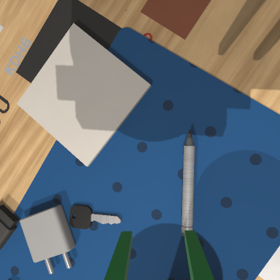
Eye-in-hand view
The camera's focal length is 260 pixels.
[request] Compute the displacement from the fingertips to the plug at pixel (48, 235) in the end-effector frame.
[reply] left 9.7 cm, then down 6.8 cm, then forward 9.5 cm
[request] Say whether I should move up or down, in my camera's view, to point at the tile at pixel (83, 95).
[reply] up
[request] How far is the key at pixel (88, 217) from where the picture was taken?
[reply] approximately 23.4 cm
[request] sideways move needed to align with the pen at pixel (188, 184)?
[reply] right 2.5 cm
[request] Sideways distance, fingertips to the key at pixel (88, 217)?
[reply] left 6.3 cm
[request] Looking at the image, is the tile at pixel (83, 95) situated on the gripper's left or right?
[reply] left
